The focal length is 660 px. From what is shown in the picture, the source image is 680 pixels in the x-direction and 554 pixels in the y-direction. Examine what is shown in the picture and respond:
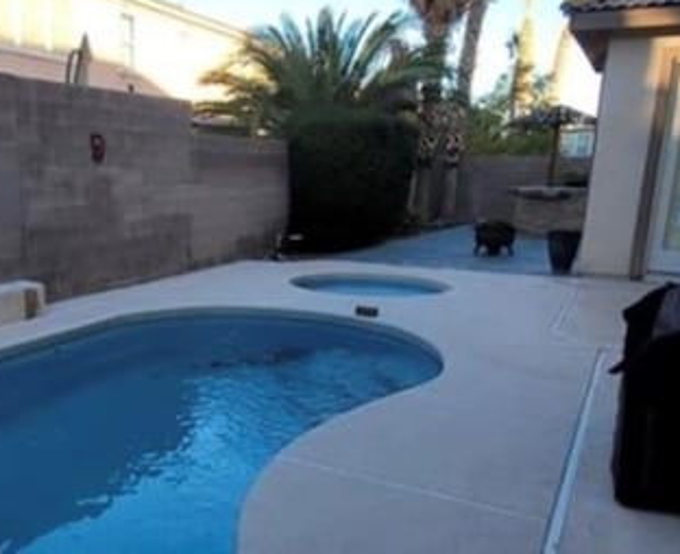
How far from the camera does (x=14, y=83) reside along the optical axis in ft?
21.3

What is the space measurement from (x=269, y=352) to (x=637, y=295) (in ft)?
14.6

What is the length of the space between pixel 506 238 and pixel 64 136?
24.5 feet

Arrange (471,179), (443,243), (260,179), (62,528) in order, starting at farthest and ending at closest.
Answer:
(471,179) > (443,243) > (260,179) > (62,528)

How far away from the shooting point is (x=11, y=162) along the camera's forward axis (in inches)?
258

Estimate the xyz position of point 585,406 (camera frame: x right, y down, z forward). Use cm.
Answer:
(155, 83, 461)

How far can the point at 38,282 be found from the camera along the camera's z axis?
6.93 meters

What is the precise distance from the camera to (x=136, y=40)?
50.4ft

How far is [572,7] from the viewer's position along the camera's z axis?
8.45 metres

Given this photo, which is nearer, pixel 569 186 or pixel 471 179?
pixel 569 186

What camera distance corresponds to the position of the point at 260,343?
273 inches

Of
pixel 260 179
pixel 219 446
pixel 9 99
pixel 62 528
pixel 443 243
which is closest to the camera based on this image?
pixel 62 528

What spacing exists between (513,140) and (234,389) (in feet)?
52.7

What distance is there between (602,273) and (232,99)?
744cm

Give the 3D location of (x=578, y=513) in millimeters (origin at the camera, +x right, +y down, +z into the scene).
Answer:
(1044, 1058, 3219)

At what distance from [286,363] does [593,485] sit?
3.44 metres

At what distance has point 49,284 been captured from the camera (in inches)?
283

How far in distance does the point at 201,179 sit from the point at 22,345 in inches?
182

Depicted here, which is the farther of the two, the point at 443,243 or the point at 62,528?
the point at 443,243

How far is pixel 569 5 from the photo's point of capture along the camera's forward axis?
8456 mm

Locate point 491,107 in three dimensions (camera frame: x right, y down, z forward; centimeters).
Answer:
(520, -602, 2431)

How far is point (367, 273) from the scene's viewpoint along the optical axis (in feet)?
32.3

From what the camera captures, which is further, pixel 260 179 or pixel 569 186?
pixel 569 186
